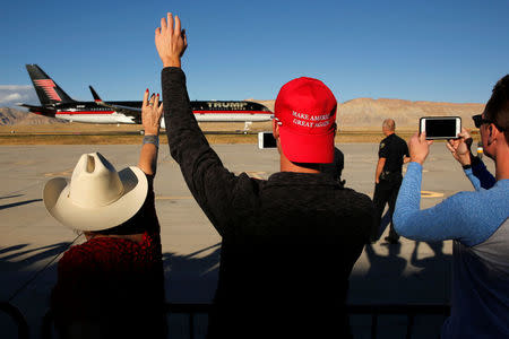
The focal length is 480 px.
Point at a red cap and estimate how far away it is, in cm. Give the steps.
Location: (307, 121)
Edges: (301, 78), (311, 162)
Size in pixels = √((311 - 301)² + (162 - 78)²) = 85 px
Physical size ≈ 23.7 cm
Distance from the camera = focal length · physical size / size in pixels = 480 · 23.7 / 85 = 133.8 cm
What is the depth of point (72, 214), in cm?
167.8
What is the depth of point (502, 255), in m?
1.39
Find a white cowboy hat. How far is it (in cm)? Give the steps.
Location: (96, 194)
Edges: (44, 202), (147, 185)
Size in pixels = √((147 - 44)² + (202 - 185)²) = 104 px
Physical size ≈ 36.4 cm
Distance from the camera = focal length · physical size / size in pixels = 480 · 36.4 / 104 = 168.0 cm
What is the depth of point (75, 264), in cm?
142.0
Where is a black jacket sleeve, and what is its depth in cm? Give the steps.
Location: (196, 153)
Edges: (163, 69), (226, 226)
Size in pixels = √((226 - 163)² + (226 - 69)²) = 169 px
Physical size ≈ 48.6 cm
Distance from the camera = focal length · physical size / size in pixels = 480 · 48.6 / 169 = 138.0 cm
